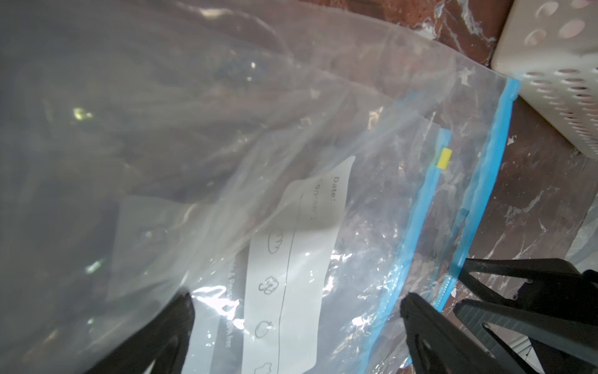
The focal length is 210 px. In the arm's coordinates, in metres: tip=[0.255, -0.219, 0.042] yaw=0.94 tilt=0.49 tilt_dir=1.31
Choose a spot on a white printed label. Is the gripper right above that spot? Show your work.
White printed label: pixel (291, 248)
Spot straight below the gripper: (277, 269)
Error right in the image ~ 0.009 m
Error up in the image ~ 0.009 m
Image right, in the arm's axes = (cos(yaw), sin(yaw)) = (cos(0.94), sin(0.94)) = (0.590, 0.808)
Image up, in the arm's axes = (-sin(yaw), cos(yaw)) = (-0.808, 0.590)
Move = error right * image right + error up * image up = 0.009 * (0.590, 0.808) + 0.009 * (-0.808, 0.590) = (-0.002, 0.013) m
Goal = tip + move = (0.255, -0.219) + (-0.002, 0.013) = (0.253, -0.206) m
Distance to move = sqrt((-0.002)**2 + 0.013**2) = 0.013 m
Lined up (within 0.02 m)? 0.013 < 0.02, so yes
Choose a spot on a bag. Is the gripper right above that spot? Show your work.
Bag: pixel (229, 143)
Spot straight below the gripper: (277, 269)
Error right in the image ~ -0.018 m
Error up in the image ~ 0.066 m
Image right, in the arm's axes = (cos(yaw), sin(yaw)) = (cos(0.94), sin(0.94)) = (0.590, 0.808)
Image up, in the arm's axes = (-sin(yaw), cos(yaw)) = (-0.808, 0.590)
Move = error right * image right + error up * image up = -0.018 * (0.590, 0.808) + 0.066 * (-0.808, 0.590) = (-0.064, 0.024) m
Goal = tip + move = (0.255, -0.219) + (-0.064, 0.024) = (0.191, -0.195) m
Distance to move = sqrt((-0.064)**2 + 0.024**2) = 0.068 m
Lined up (within 0.02 m)? 0.068 >= 0.02, so no
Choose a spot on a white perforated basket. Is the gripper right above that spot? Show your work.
White perforated basket: pixel (547, 50)
Spot straight below the gripper: (277, 269)
Error right in the image ~ 0.166 m
Error up in the image ~ 0.111 m
Image right, in the arm's axes = (cos(yaw), sin(yaw)) = (cos(0.94), sin(0.94)) = (0.590, 0.808)
Image up, in the arm's axes = (-sin(yaw), cos(yaw)) = (-0.808, 0.590)
Move = error right * image right + error up * image up = 0.166 * (0.590, 0.808) + 0.111 * (-0.808, 0.590) = (0.008, 0.200) m
Goal = tip + move = (0.255, -0.219) + (0.008, 0.200) = (0.263, -0.019) m
Distance to move = sqrt(0.008**2 + 0.200**2) = 0.200 m
Lined up (within 0.02 m)? 0.200 >= 0.02, so no
